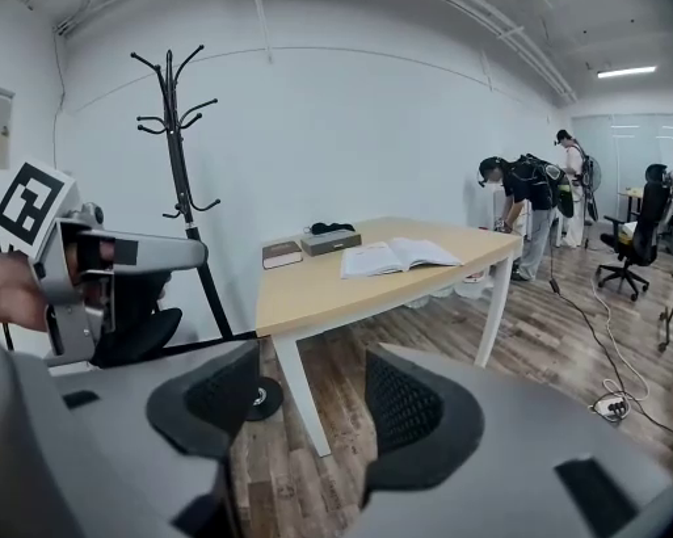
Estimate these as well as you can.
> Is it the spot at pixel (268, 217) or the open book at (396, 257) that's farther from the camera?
The spot at pixel (268, 217), it's more distant.
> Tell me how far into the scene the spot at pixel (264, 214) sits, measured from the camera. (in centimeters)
Close to 123.5 cm.
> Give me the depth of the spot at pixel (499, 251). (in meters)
About 0.612 m from the camera.
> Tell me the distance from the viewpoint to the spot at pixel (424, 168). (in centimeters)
154.6 cm, roughly.
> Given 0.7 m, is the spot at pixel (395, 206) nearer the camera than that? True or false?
False.
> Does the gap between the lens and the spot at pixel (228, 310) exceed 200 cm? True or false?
False.
